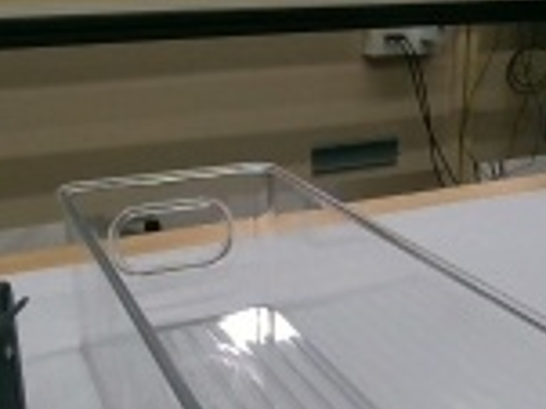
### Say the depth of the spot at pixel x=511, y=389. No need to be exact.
0.2 metres

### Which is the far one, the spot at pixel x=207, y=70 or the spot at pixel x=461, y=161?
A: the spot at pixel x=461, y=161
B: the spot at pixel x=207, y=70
A: the spot at pixel x=461, y=161

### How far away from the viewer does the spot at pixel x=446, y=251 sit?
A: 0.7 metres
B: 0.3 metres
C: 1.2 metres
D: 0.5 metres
D: 0.5 metres

